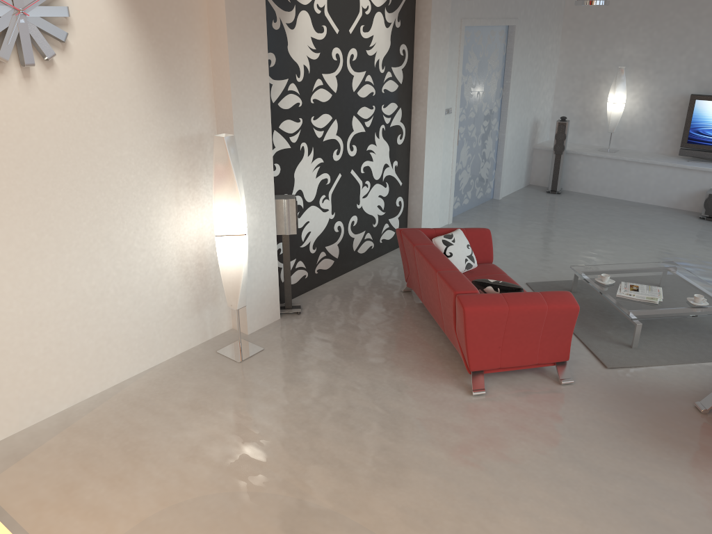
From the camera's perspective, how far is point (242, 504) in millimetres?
3511

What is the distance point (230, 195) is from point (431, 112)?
3.20 meters

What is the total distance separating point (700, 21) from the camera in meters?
8.62

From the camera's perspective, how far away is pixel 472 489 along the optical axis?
3.63 metres

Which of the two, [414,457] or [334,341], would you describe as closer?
[414,457]

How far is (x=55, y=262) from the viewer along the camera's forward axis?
404cm

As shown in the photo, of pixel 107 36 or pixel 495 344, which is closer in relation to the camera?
pixel 107 36

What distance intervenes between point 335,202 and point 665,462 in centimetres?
371

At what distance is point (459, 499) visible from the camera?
355 centimetres

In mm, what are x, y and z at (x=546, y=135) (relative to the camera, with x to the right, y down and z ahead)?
(3176, -2201, 10299)

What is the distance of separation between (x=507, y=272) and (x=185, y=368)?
360cm

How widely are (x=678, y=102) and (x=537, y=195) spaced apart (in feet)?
7.84

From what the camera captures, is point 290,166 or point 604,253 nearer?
point 290,166

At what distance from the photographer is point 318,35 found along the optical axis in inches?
215

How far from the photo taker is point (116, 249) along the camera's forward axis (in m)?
4.37

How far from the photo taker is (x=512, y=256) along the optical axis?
23.4 ft

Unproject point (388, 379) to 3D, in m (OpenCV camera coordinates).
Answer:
(0.25, 0.86, 4.72)

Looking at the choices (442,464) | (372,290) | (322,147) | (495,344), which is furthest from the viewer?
(372,290)

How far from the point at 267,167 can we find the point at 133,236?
123cm

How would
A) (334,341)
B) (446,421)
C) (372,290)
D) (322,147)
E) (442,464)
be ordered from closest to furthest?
(442,464), (446,421), (334,341), (322,147), (372,290)

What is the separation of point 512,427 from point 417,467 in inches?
31.1

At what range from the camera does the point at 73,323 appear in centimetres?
425

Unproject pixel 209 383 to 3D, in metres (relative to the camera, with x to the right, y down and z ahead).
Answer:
(-1.11, 0.88, 4.67)
